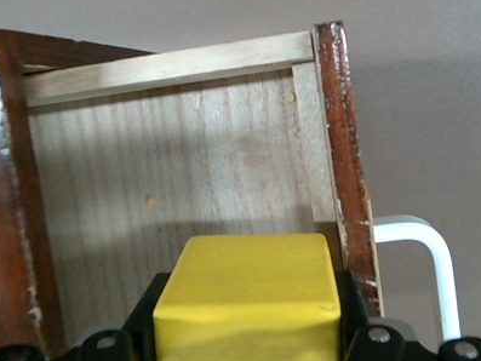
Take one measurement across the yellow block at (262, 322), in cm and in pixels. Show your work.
Real size ≈ 4.8 cm
Opposite edges: (154, 322), (338, 322)
Size in pixels = 338 − 154 = 184 px
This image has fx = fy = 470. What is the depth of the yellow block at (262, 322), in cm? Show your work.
Distance from the camera = focal length × real size ÷ size in pixels = 470 × 4.8 ÷ 184 = 12.3 cm
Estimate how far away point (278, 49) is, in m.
0.165
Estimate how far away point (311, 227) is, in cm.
19.1
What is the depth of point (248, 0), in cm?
33.7
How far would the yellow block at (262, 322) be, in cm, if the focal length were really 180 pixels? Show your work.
Distance from the camera = focal length × real size ÷ size in pixels = 180 × 4.8 ÷ 184 = 4.7 cm
